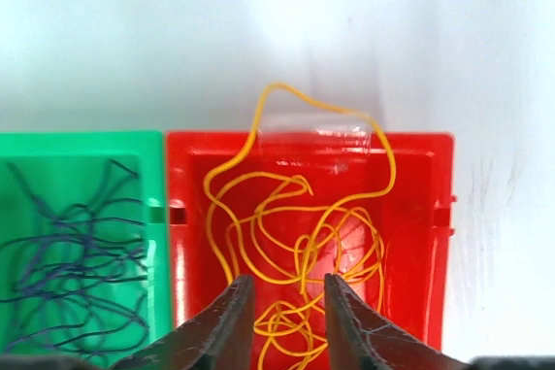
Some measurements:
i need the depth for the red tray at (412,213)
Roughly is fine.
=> About 20 centimeters
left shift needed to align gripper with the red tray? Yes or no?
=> No
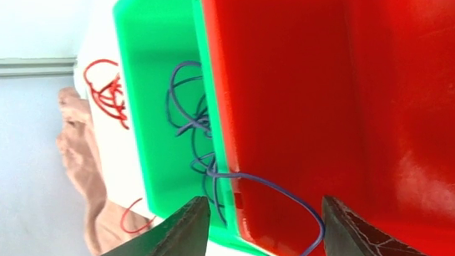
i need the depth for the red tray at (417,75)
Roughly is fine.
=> About 17 centimeters
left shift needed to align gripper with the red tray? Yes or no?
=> No
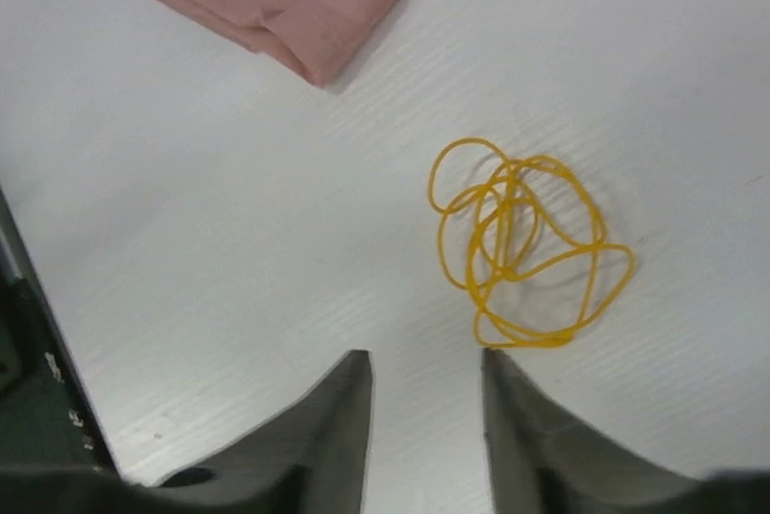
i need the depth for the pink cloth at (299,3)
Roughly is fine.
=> About 26 centimeters
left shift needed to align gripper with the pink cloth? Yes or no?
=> Yes
